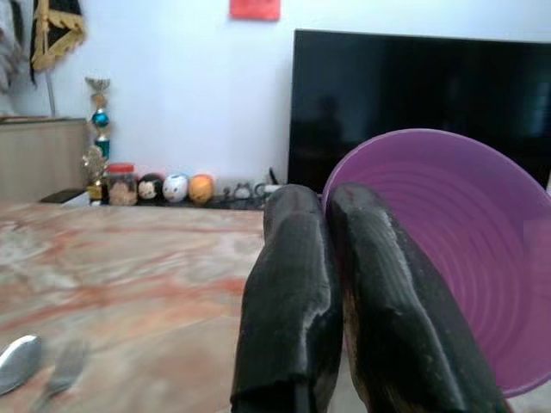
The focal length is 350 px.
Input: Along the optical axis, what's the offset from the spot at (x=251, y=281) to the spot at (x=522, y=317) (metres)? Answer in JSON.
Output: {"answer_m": 0.035}
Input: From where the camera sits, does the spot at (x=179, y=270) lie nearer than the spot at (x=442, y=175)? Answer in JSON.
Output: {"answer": false}
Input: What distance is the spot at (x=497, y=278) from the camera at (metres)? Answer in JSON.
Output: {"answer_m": 0.112}
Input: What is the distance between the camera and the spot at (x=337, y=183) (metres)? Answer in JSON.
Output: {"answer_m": 0.104}
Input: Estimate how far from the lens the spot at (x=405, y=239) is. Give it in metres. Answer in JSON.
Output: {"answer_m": 0.065}
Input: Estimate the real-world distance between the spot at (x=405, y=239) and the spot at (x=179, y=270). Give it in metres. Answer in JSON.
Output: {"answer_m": 0.509}
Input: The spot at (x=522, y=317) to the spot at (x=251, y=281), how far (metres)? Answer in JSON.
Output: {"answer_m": 0.087}
